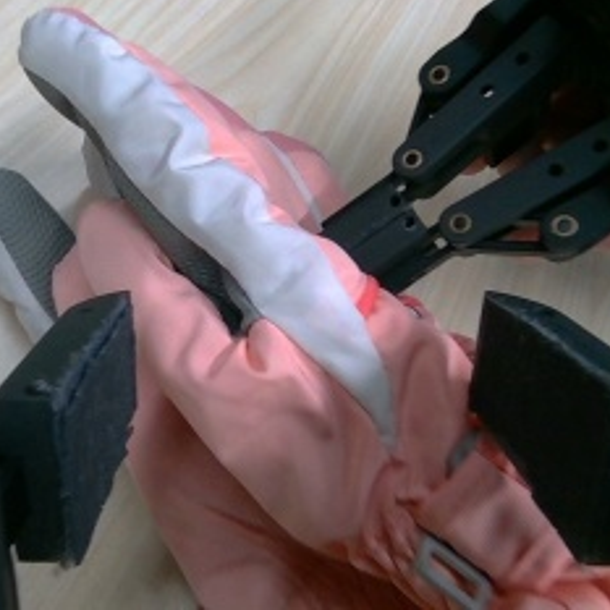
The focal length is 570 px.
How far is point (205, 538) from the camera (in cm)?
13.1
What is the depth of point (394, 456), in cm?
10.8
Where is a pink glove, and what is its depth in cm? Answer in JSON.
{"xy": [315, 464], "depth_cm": 10.9}
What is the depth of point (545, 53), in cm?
13.3
